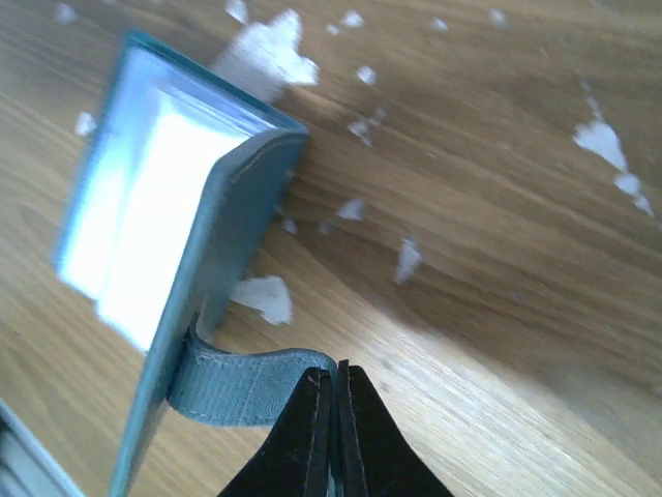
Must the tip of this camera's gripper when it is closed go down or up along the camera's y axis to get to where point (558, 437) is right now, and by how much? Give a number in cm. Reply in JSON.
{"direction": "down", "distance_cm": 1.9}

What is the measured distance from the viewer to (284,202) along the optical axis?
0.144 metres

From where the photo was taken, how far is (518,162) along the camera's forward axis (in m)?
0.109

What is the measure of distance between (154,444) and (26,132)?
0.177 m

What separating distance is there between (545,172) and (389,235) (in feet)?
0.154

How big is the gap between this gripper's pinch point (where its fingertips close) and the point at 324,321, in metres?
0.047

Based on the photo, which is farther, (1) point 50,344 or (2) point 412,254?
(1) point 50,344

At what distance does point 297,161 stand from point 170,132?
4.1cm

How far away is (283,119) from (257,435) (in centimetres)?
12.3

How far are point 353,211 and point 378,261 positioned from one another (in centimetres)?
1.8

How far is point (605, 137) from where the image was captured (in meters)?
0.099

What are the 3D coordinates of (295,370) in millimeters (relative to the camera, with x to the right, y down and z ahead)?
(-9, 29, 98)

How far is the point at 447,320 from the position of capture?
4.82 inches

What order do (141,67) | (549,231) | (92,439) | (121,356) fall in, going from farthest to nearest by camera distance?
(92,439)
(121,356)
(141,67)
(549,231)

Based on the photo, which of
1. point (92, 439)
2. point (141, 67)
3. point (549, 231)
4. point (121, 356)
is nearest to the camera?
point (549, 231)

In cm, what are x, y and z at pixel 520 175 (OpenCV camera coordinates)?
(5.1, -2.0, 10.9)

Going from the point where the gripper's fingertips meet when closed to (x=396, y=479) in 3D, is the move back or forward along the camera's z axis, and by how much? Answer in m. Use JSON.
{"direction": "back", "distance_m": 0.044}

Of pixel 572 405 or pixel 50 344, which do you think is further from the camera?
pixel 50 344

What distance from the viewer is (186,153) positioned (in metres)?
0.123

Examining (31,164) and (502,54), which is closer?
(502,54)

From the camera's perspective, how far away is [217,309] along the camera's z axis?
150 mm

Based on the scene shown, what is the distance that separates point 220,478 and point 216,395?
0.317ft

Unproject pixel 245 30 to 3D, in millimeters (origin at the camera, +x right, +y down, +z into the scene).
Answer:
(-31, -79, 144)

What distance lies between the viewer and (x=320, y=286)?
0.464 ft

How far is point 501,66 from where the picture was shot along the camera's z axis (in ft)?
0.354

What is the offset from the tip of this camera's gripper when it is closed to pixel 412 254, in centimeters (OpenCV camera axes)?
(2.4, -3.2, 2.9)

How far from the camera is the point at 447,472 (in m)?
0.128
